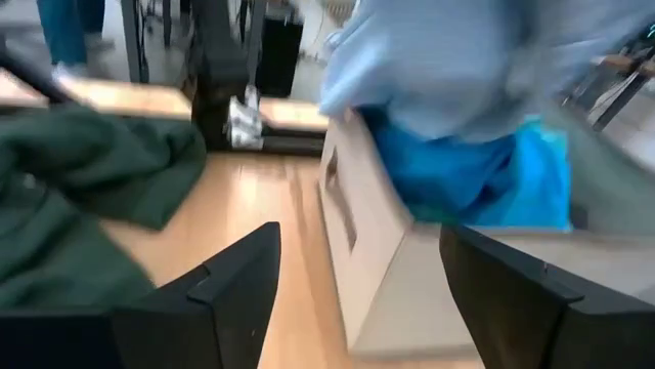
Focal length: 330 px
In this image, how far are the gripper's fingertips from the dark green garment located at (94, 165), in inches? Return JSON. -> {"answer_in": 15.6}
